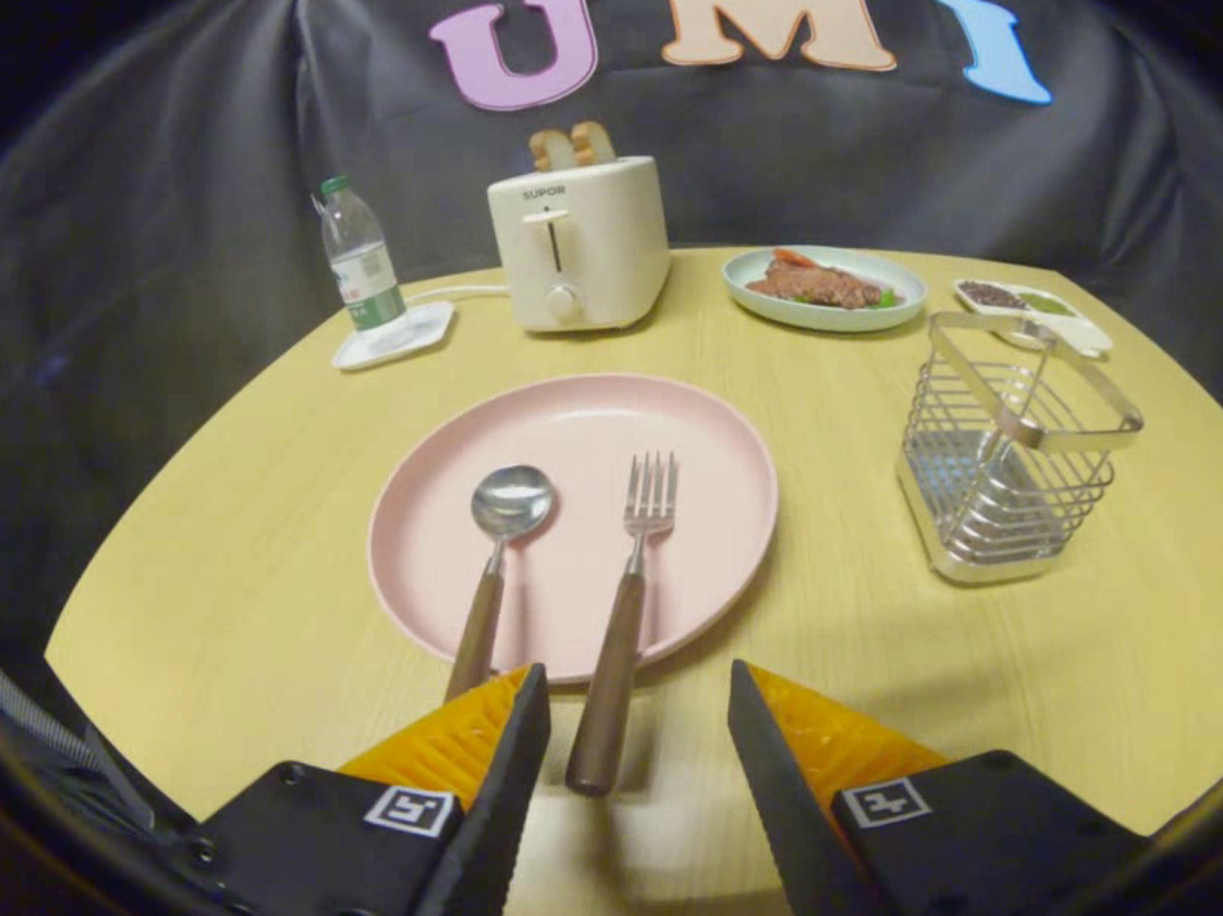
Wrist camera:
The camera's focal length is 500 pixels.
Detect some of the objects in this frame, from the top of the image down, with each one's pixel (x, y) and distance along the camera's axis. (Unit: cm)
- white toaster: [581, 247], 37.3 cm
- green plastic bottle: [356, 248], 39.9 cm
- white oval plate: [742, 270], 50.7 cm
- cooked meat: [790, 276], 43.4 cm
- white coaster: [425, 325], 53.6 cm
- spoon with brown handle: [511, 503], 26.1 cm
- pink plate: [428, 555], 24.6 cm

